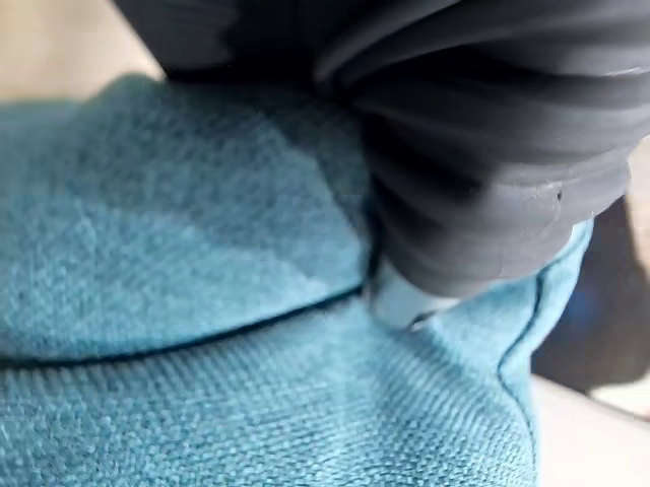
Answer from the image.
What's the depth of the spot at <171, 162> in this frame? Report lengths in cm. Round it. 7 centimetres
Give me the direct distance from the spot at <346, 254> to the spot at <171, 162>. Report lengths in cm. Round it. 4 centimetres
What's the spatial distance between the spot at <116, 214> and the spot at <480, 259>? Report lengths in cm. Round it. 8 centimetres
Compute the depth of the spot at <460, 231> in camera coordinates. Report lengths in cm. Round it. 6 centimetres
